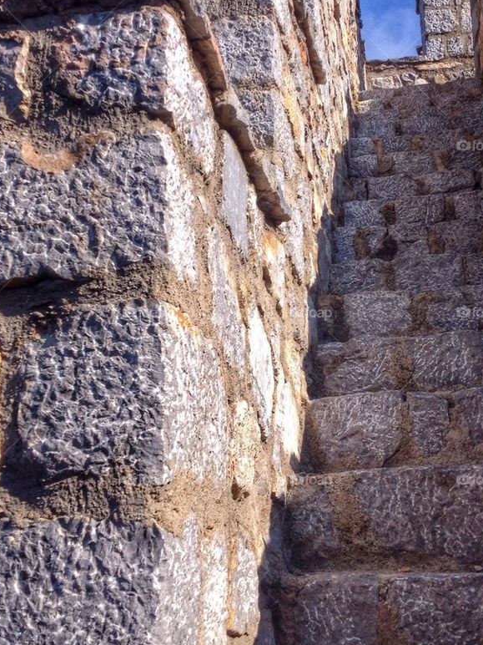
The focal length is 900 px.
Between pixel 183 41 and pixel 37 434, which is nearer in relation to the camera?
pixel 37 434

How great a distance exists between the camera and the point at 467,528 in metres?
2.13

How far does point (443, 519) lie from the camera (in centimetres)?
215

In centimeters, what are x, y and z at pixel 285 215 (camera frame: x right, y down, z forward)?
(11, -27, 229)

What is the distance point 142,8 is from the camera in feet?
4.73

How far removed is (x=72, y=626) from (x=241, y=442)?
2.04 feet

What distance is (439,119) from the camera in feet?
16.5

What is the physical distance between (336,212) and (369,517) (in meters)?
2.01

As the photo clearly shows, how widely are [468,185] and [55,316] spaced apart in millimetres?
3047

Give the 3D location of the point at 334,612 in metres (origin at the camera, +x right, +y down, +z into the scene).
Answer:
(0.20, 0.61, 1.93)

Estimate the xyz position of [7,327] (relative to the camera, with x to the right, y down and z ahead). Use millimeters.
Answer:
(-339, 7, 1330)

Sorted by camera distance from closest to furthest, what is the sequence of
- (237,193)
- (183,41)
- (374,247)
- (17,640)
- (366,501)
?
(17,640), (183,41), (237,193), (366,501), (374,247)

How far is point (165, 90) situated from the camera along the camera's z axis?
1.41 m

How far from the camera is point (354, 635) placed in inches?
74.7

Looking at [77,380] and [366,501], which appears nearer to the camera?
[77,380]

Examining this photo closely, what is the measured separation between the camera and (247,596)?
1735 mm

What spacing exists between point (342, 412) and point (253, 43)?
112 cm

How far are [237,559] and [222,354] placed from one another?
14.8 inches

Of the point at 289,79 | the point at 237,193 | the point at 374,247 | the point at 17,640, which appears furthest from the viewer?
the point at 374,247

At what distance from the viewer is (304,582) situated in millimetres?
1980

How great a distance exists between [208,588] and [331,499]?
33.1 inches

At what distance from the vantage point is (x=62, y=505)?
1.24 metres

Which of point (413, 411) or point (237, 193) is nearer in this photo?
point (237, 193)
